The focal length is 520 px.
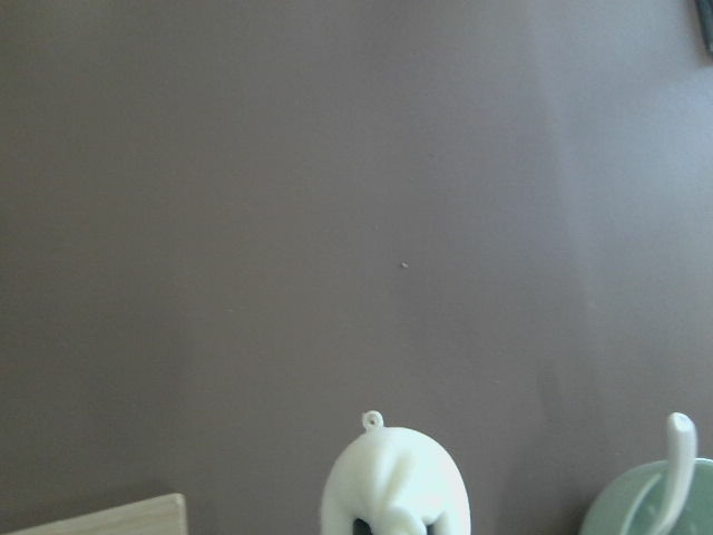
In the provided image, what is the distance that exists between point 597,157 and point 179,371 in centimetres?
33.3

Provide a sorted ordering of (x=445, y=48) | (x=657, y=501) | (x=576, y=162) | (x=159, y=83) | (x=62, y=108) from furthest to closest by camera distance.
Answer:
(x=576, y=162) → (x=445, y=48) → (x=657, y=501) → (x=159, y=83) → (x=62, y=108)

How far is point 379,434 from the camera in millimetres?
155

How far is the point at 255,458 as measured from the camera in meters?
0.267

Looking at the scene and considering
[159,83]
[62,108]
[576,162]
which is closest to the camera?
[62,108]

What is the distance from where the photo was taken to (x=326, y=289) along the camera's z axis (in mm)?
297

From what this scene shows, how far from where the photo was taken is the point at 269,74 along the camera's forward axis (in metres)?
0.309

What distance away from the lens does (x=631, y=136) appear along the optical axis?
41.2cm

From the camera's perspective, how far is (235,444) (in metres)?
0.264

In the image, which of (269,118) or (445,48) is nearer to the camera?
(269,118)

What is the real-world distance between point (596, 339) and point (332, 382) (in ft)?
0.643

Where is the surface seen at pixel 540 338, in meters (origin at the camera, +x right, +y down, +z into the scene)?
(0.123, 0.046, 0.345)

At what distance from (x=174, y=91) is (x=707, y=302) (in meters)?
0.418

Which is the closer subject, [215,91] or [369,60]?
[215,91]

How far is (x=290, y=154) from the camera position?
0.305 m

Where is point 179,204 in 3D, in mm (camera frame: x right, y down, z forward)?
(-94, -35, 276)

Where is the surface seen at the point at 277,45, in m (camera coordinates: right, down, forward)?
(-0.048, -0.137, 0.315)

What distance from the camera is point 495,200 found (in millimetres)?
352

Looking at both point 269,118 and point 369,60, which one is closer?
point 269,118

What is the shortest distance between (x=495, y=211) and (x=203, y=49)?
209 mm

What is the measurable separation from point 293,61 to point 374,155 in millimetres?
75

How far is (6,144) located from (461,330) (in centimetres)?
26.7

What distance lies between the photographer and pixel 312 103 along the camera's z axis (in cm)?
31.6
